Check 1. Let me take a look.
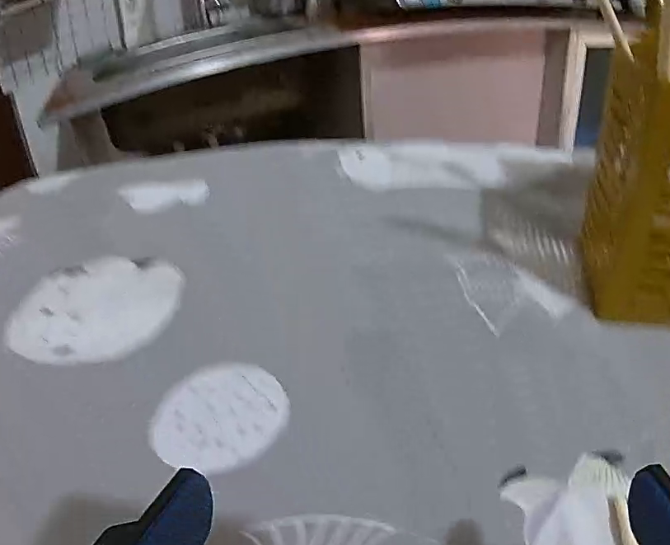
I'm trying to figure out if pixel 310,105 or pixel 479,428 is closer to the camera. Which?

Closer: pixel 479,428

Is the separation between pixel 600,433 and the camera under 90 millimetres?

no

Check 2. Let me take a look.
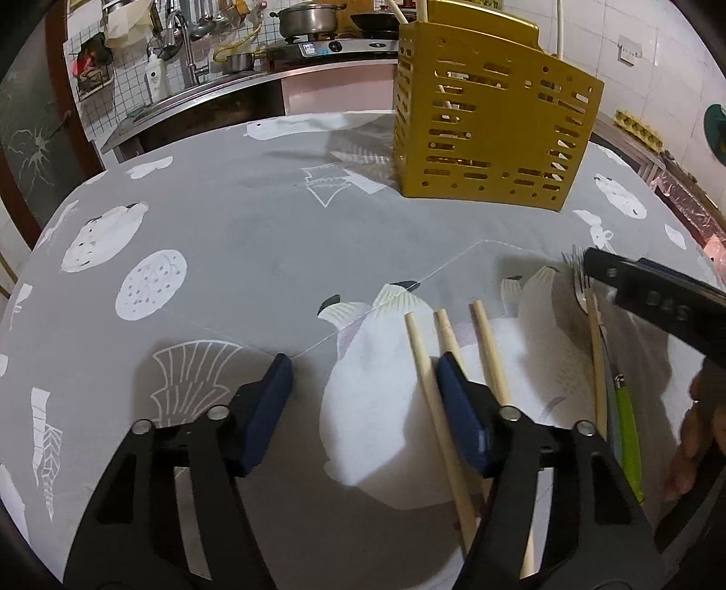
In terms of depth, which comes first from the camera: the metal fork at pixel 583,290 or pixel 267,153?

The metal fork at pixel 583,290, it seems.

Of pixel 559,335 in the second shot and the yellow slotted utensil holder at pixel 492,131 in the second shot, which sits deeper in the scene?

That would be the yellow slotted utensil holder at pixel 492,131 in the second shot.

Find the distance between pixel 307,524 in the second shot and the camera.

Around 77 millimetres.

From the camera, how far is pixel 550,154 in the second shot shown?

Estimated at 164 millimetres.

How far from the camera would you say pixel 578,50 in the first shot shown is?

1146 millimetres.

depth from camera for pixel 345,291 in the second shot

The depth is 147 millimetres.

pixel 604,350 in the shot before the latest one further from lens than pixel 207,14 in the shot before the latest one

no

